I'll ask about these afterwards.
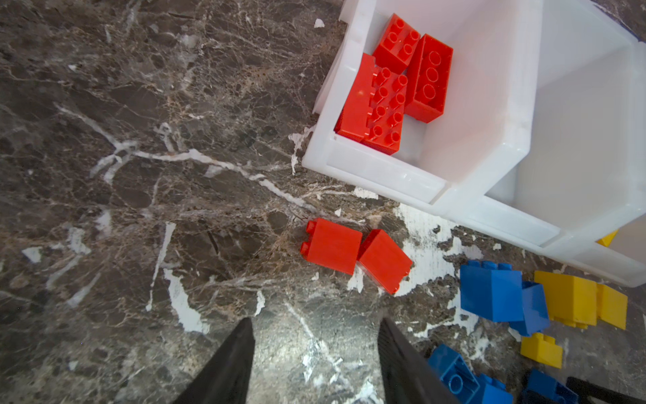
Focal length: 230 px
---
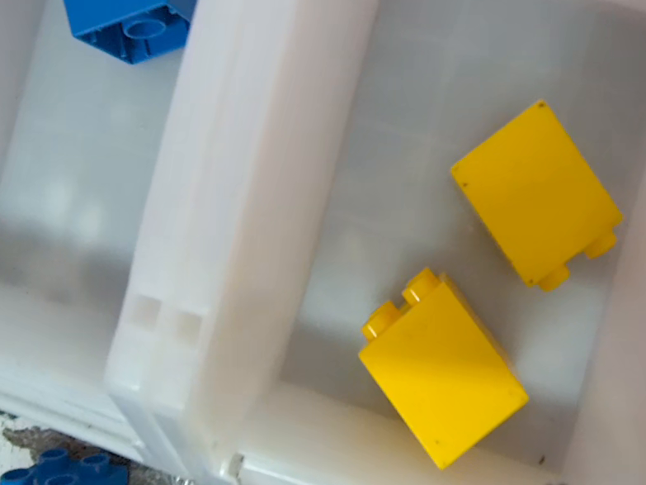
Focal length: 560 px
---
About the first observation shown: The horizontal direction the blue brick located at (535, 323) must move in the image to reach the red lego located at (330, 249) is left.
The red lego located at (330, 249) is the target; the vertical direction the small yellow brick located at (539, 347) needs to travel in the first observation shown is up.
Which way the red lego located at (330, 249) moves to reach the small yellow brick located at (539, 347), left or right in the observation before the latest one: right.
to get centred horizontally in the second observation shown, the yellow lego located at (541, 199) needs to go left.
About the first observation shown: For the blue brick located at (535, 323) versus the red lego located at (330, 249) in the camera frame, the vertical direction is down.
